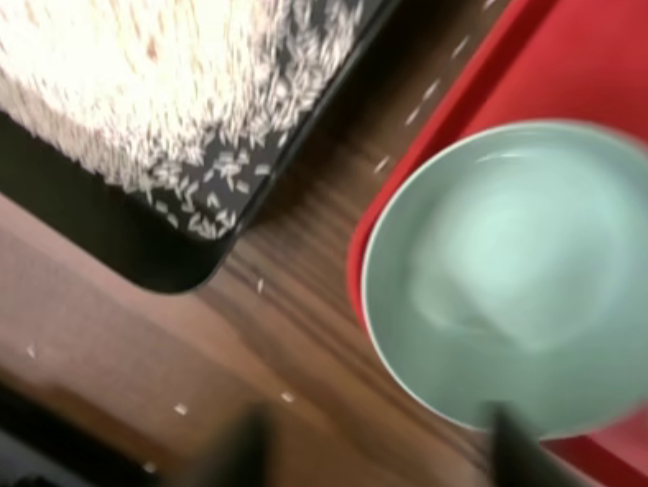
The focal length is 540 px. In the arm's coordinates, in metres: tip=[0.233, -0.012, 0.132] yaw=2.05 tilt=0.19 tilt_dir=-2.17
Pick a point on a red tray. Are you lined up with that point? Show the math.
Red tray: at (576, 60)
Where the gripper would land: (409, 234)
Offset right in the picture ≈ 0.063 m
Offset up in the picture ≈ 0.069 m
Picture right, in the arm's axes = (cos(yaw), sin(yaw)) = (cos(2.05), sin(2.05)) = (-0.461, 0.887)
Picture up, in the arm's axes = (-sin(yaw), cos(yaw)) = (-0.887, -0.461)
Move = offset right * picture right + offset up * picture up = 0.063 * (-0.461, 0.887) + 0.069 * (-0.887, -0.461) = (-0.090, 0.024) m
Goal = tip + move = (0.233, -0.012) + (-0.090, 0.024) = (0.143, 0.012) m
Length of the move = sqrt((-0.090)^2 + 0.024^2) = 0.093 m
Lined up (within 0.02 m)? 0.093 >= 0.02, so no
